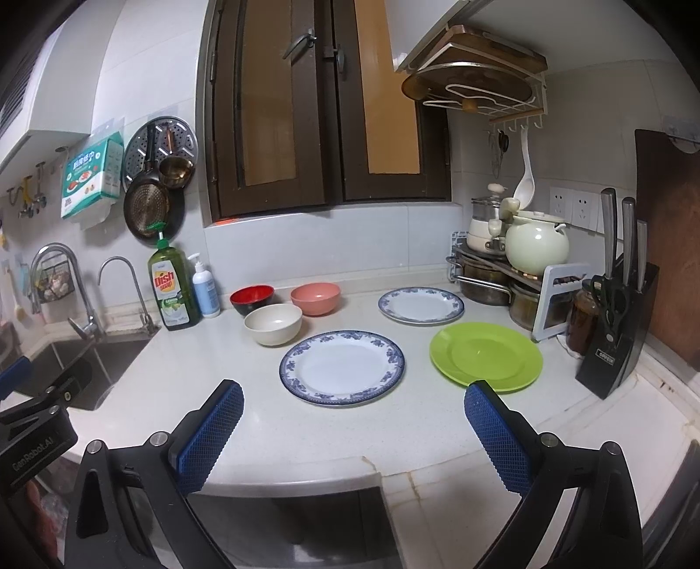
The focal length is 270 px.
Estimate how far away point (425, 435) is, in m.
0.305
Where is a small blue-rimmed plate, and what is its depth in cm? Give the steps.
Position in the image: (341, 366)
Edges: (279, 367), (404, 367)
Apparent size = 404 − 279 = 125 px
Actual size ≈ 20.8 cm
Distance = focal length × actual size ÷ apparent size = 270 × 20.8 ÷ 125 = 44.9 cm
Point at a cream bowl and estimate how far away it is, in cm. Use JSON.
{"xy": [273, 318], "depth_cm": 58.5}
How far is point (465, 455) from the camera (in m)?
0.265
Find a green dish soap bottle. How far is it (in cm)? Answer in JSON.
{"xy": [171, 285], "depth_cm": 56.4}
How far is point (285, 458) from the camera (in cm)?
28.2
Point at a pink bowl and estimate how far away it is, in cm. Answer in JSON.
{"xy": [312, 305], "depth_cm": 60.8}
